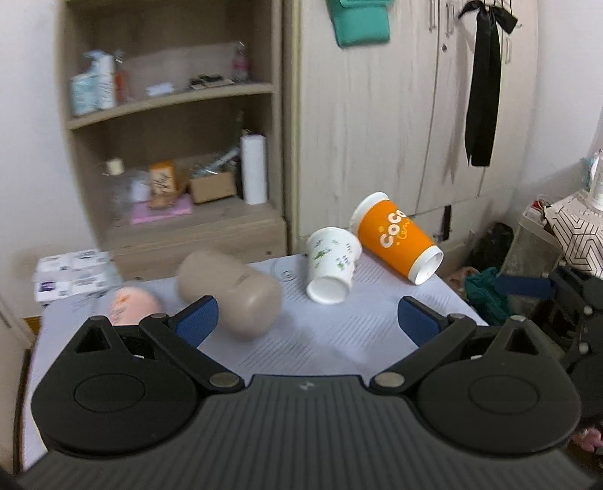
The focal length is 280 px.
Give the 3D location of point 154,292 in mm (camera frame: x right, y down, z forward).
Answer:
(-204, 83, 336)

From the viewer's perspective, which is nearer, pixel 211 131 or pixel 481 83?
pixel 481 83

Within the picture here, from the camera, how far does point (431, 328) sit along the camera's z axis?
0.101 metres

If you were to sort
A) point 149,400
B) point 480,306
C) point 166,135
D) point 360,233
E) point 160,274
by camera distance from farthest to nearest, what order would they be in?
1. point 480,306
2. point 166,135
3. point 160,274
4. point 360,233
5. point 149,400

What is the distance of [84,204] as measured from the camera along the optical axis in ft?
1.619

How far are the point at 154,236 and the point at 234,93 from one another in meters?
0.378

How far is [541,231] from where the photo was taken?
2.284 ft

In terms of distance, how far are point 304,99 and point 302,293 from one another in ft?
1.246

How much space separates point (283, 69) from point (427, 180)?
509mm

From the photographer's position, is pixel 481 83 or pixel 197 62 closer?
pixel 481 83

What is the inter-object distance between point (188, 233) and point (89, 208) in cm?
25.7

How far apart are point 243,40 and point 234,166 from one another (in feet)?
1.255

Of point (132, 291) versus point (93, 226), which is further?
point (93, 226)

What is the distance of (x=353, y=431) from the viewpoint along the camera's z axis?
44 mm

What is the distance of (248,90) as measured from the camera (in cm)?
53.1

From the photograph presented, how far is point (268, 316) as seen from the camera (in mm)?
278

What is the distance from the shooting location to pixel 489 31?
0.438 m

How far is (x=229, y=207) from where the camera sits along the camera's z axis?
71.7 cm

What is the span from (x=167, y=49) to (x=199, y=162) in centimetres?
37.3

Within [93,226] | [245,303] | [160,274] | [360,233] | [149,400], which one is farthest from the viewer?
[160,274]

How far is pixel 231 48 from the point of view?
0.672m

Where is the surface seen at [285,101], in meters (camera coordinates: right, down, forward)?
(-0.039, -0.278, 0.554)

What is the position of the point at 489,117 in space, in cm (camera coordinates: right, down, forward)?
(48.0, -29.5, 56.7)
